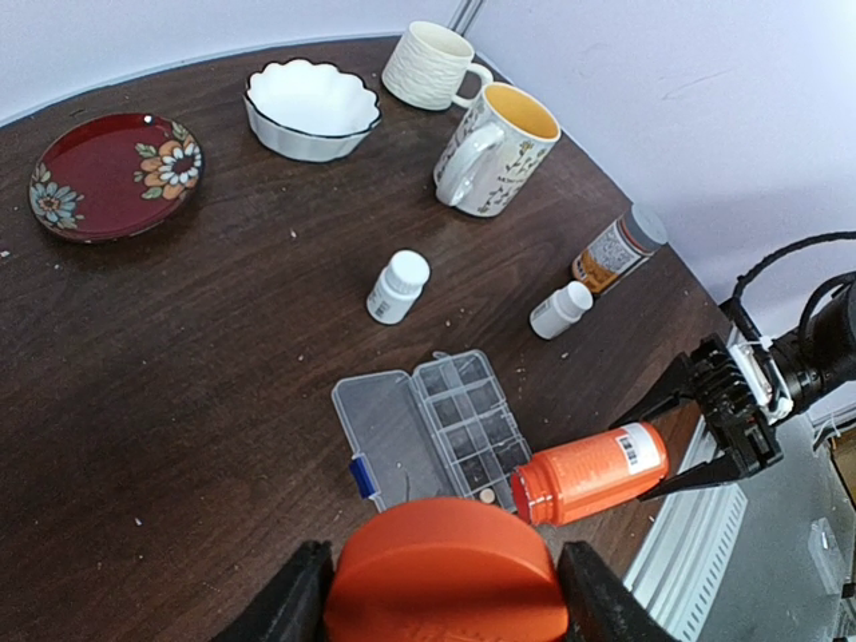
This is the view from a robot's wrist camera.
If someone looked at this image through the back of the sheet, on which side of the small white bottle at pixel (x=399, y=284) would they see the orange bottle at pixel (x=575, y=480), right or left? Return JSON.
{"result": "left"}

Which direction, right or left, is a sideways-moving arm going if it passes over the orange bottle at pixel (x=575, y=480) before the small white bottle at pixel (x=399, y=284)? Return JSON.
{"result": "left"}

